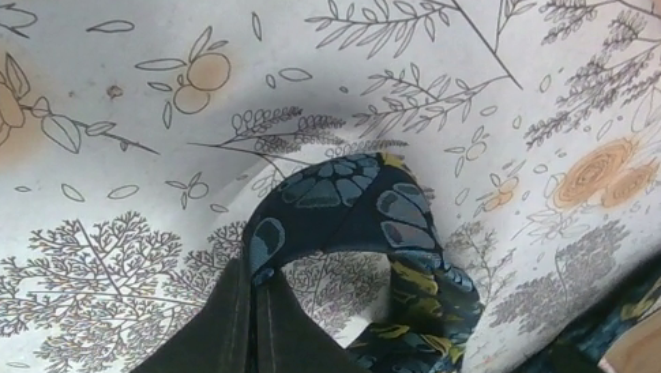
In the real scene, pixel (x=286, y=120) and pixel (x=164, y=208) are separated by 1.5in, point to point.
In this image, the depth of pixel (x=367, y=68) is roughly 5.9in.
The Euclidean distance from pixel (x=451, y=161) to pixel (x=183, y=166) measures 3.7in.
The range from the camera to pixel (x=451, y=161) is 7.8in.
Between pixel (x=119, y=149) and pixel (x=128, y=51), the distance is 1.0in.
The depth of pixel (x=286, y=120) is 5.8in.
